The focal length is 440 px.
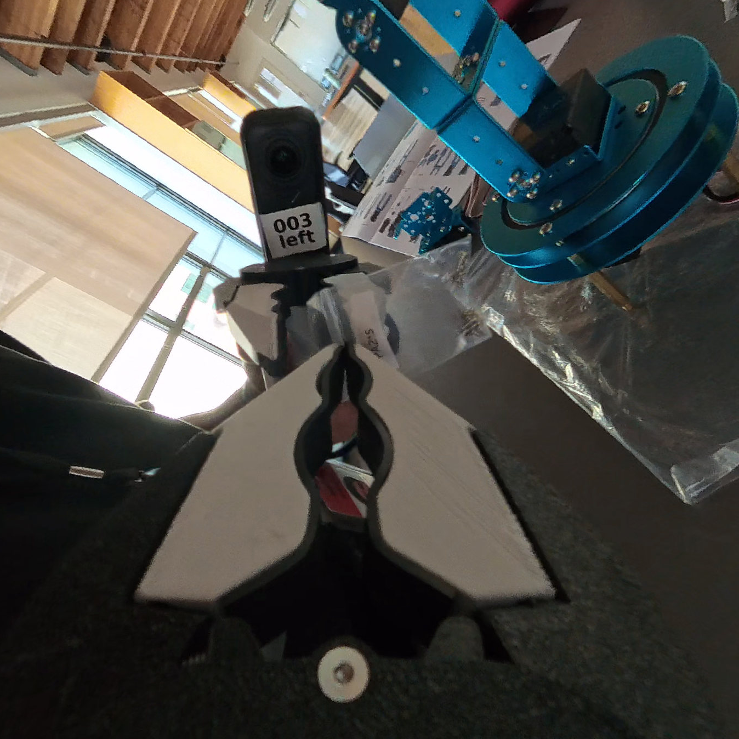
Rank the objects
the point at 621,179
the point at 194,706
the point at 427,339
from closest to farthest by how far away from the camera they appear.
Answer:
1. the point at 194,706
2. the point at 427,339
3. the point at 621,179

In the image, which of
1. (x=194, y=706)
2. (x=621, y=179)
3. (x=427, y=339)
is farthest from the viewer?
(x=621, y=179)

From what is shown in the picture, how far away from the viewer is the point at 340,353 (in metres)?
0.13

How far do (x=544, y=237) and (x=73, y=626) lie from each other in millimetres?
234

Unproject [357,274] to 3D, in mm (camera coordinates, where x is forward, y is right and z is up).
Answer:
(251, -8, 52)

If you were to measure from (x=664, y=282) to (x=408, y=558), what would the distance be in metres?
0.25

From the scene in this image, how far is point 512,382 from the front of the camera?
30.6cm

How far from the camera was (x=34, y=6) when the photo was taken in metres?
3.55

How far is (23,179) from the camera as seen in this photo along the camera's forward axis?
2.71 m

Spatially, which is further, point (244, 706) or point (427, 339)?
point (427, 339)

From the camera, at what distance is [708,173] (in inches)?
7.51

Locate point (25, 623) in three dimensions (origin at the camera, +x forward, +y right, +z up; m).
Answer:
(0.057, -0.048, -0.036)

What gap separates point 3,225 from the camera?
2299 mm

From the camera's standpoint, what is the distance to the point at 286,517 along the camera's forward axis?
7.4cm

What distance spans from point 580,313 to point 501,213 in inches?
3.31

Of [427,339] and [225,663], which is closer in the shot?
[225,663]

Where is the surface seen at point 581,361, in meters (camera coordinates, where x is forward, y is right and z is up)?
(0.268, 0.124, 0.003)

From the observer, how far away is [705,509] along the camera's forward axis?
0.18 metres

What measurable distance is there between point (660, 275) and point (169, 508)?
27.6 cm

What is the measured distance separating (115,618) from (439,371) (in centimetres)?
34.2

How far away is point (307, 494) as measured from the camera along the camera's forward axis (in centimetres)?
7.9

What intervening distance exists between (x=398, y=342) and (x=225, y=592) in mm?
110

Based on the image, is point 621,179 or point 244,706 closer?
point 244,706
